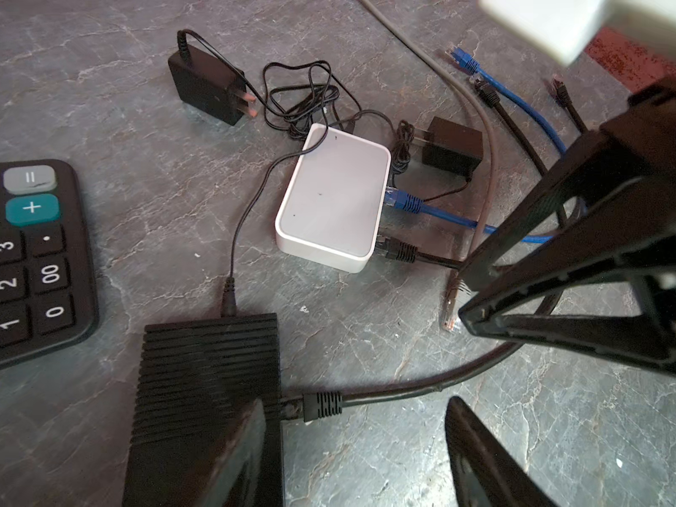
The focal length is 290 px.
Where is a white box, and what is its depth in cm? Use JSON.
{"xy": [328, 219], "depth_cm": 20.1}
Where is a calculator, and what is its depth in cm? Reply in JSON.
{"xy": [23, 279], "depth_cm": 15.2}
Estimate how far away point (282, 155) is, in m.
0.24
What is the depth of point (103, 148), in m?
0.21
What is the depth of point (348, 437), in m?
0.17
